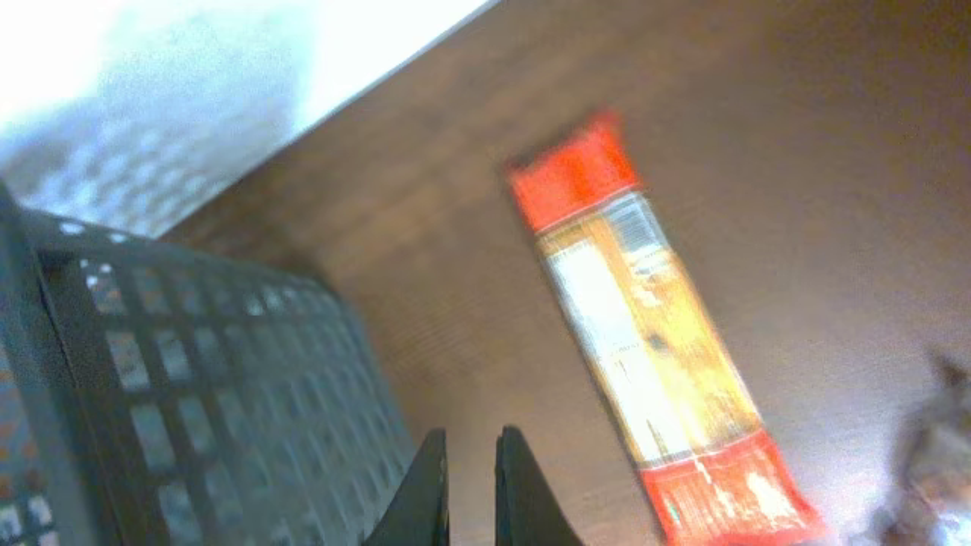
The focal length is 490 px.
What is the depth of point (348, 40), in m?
0.390
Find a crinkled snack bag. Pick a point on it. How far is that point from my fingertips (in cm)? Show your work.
Where the fingertips would meet: at (480, 452), depth ~ 9.5 cm
Crinkled snack bag: at (725, 499), depth ~ 31.9 cm
Forward = object depth - fingertip depth = 31.9 - 9.5 = 22.4 cm
Right of the fingertips ~ 16.0 cm
Down from the fingertips ~ 11.4 cm
Distance = sqrt(forward**2 + right**2 + down**2) = sqrt(22.4**2 + 16.0**2 + 11.4**2) = 29.8 cm
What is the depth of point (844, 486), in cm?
32.0
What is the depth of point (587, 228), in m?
0.353
